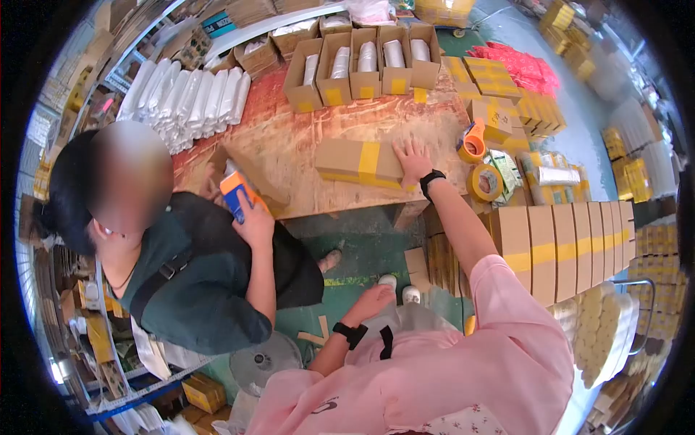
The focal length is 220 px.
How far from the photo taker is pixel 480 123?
0.622 meters

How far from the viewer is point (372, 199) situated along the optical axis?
67.5 cm

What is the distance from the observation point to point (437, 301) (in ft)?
4.382

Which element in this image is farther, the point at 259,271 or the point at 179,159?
the point at 179,159

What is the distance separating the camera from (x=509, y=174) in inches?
27.26

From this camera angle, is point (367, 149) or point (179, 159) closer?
point (367, 149)

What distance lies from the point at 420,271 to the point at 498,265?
115.9 cm

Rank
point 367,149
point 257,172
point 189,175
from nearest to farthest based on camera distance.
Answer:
point 367,149, point 257,172, point 189,175

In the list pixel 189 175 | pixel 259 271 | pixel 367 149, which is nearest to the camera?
pixel 259 271

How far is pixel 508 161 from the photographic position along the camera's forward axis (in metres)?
0.709

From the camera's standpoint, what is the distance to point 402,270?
4.649ft

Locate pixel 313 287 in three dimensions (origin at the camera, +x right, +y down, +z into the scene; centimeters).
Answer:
(-16.7, 25.9, 85.3)

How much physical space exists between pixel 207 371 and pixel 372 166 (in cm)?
240.3

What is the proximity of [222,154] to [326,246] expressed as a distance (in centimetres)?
97.4

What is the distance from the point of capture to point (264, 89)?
0.831 m

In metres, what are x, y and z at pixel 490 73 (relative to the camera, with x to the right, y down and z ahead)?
(0.828, -0.914, 0.957)

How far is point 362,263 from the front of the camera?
1449mm

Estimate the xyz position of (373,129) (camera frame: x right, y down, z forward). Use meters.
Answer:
(0.061, -0.317, 0.715)

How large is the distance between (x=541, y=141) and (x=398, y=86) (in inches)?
67.60

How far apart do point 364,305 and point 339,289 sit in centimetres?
97.6

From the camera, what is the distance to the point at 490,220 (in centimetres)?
52.8

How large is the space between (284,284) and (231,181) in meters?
0.431
